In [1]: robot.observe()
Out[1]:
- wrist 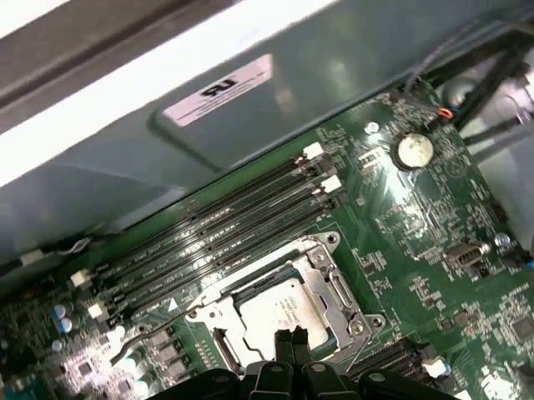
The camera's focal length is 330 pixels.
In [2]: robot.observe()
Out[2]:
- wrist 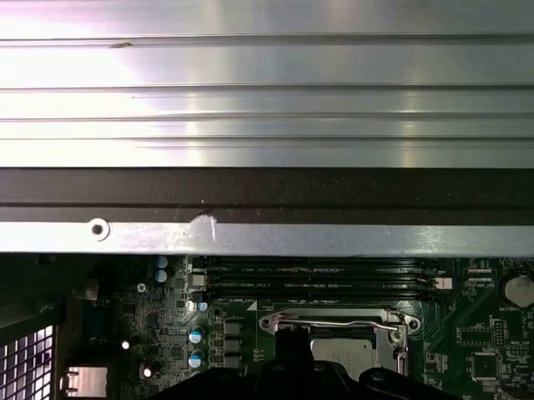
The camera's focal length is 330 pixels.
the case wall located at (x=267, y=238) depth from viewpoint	69mm
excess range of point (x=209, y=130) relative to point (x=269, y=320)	38mm
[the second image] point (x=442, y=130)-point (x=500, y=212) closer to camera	point (x=500, y=212)
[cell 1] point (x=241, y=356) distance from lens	190mm
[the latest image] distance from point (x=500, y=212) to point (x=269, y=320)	168mm
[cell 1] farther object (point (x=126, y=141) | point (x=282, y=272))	point (x=282, y=272)
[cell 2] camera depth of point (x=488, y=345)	209mm
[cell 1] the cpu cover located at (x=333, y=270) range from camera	189mm
